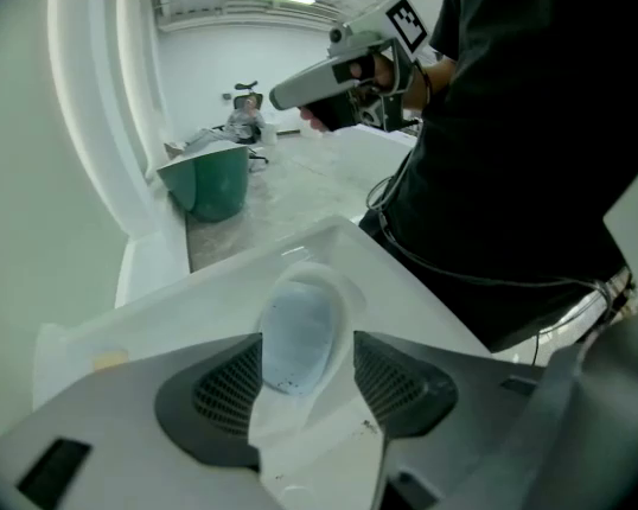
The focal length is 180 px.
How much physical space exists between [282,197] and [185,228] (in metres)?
0.953

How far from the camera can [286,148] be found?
8.583ft

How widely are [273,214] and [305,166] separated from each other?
1063mm

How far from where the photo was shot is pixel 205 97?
6.605ft

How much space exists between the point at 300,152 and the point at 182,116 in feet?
7.136

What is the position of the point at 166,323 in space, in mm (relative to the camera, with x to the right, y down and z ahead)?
(-178, 82, 164)

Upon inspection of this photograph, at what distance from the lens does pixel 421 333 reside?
0.176 m

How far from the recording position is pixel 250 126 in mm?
2045

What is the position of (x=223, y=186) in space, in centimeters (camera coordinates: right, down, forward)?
(-72.5, -51.8, 120.2)

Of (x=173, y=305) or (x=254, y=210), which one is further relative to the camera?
(x=254, y=210)

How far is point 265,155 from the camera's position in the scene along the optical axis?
2.388 meters

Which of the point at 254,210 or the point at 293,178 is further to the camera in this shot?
the point at 293,178

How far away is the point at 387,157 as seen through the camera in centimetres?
161.4

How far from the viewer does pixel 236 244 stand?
1.300 m

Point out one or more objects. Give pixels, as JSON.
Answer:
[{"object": "white dish", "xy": [345, 293]}]

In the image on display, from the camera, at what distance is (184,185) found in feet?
3.228

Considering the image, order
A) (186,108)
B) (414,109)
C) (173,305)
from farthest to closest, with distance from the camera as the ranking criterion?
(186,108) → (414,109) → (173,305)

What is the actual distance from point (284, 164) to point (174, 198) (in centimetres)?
151.4
